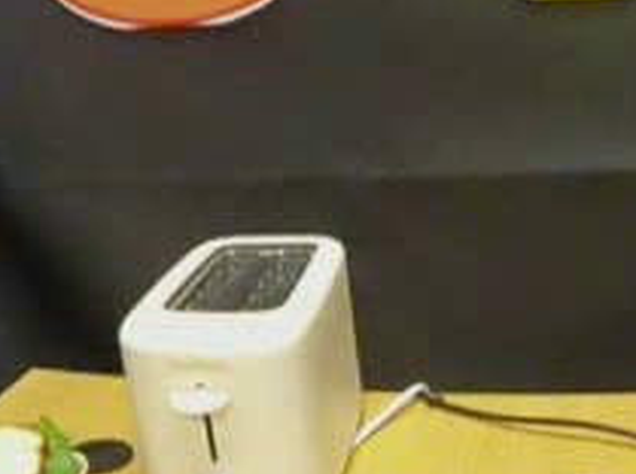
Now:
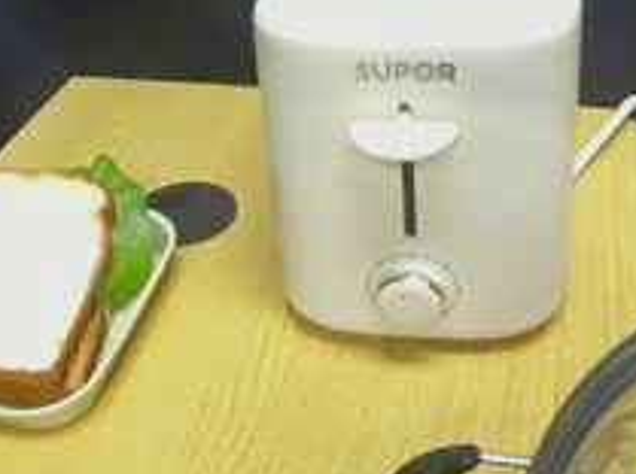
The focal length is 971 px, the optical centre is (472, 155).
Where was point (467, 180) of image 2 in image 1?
[244, 429]
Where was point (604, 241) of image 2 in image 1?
[373, 473]
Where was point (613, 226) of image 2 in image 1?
[383, 464]
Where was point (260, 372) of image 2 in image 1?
out of view
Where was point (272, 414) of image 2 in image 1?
out of view
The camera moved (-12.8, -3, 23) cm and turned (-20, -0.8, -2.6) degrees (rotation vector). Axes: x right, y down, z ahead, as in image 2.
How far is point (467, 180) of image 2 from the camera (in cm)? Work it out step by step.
Same point in image 1: (244, 429)
Lens distortion: too large to triangulate
Depth ≈ 34.2 cm
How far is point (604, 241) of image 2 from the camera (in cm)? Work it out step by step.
Same point in image 1: (373, 473)
Lens distortion: too large to triangulate
Depth ≈ 45.4 cm
